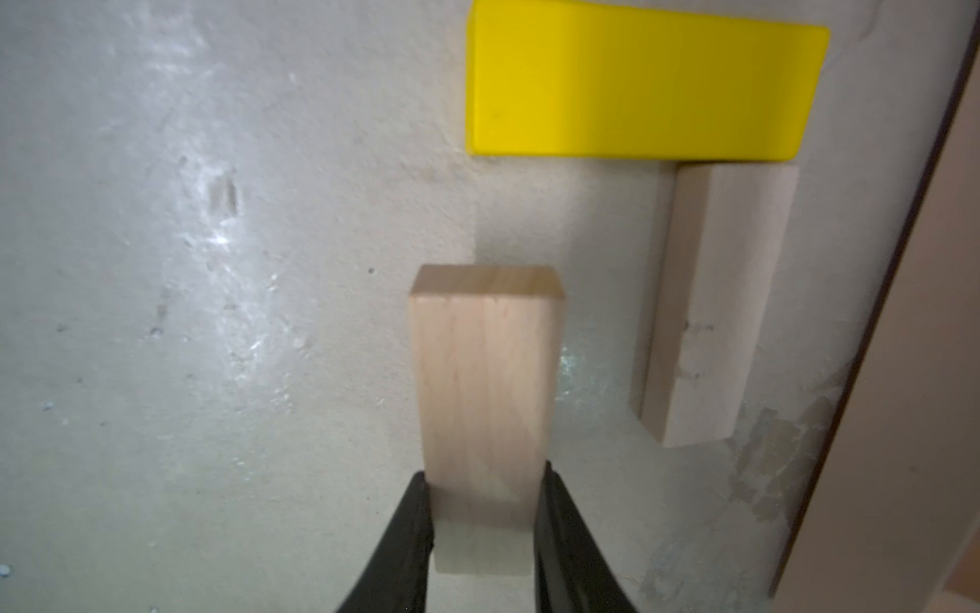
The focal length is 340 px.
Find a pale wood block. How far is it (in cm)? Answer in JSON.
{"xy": [485, 313], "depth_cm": 7.1}
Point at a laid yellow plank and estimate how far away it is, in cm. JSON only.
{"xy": [590, 79], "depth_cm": 8.1}
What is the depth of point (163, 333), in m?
0.094
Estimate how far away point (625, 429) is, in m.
0.136
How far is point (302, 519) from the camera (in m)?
0.122
